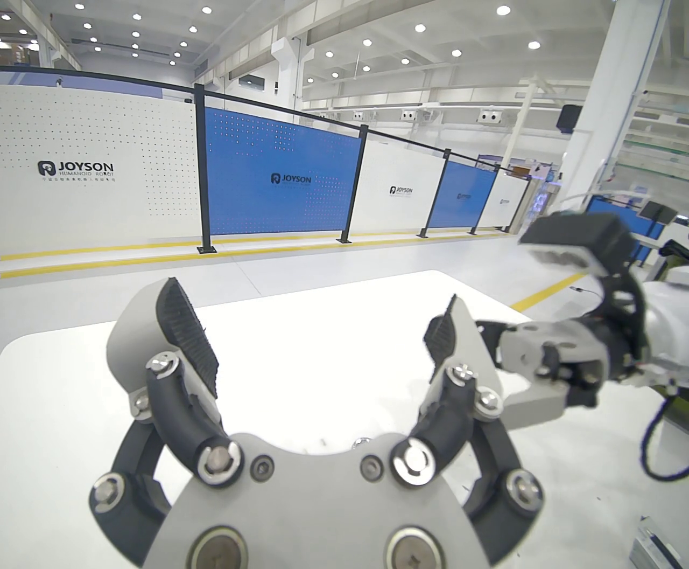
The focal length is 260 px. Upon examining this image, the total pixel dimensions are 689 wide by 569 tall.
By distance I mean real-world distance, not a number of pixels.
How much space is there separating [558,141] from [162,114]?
698.1 cm

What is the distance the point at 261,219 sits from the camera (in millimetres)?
2275

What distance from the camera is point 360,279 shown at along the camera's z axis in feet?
6.850

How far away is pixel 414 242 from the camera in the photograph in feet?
10.428

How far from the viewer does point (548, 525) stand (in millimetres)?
244

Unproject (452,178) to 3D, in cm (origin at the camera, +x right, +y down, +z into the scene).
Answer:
(171.1, -147.6, 341.8)

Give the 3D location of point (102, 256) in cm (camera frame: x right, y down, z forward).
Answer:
(-153.6, -21.1, 170.2)

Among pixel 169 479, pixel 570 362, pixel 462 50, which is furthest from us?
pixel 462 50

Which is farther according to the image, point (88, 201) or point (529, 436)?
point (88, 201)

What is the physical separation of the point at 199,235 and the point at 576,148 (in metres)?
5.963

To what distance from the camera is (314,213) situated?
254.0 cm

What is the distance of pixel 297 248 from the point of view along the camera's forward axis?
240.8 cm

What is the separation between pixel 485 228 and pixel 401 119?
146.95 inches

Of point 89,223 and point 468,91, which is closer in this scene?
point 89,223

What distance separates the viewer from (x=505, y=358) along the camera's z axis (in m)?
0.232

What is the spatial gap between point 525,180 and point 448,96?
3.422 m

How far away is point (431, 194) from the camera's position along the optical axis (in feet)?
11.078

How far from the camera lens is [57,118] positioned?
1306 mm

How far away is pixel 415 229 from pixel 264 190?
232.5 cm

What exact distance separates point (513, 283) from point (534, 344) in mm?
3001

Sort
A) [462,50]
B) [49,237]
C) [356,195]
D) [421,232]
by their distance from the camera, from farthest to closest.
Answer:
[462,50] > [421,232] > [356,195] > [49,237]

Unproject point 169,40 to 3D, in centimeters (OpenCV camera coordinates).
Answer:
(-408.3, -644.6, 614.7)

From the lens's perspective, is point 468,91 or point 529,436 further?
point 468,91
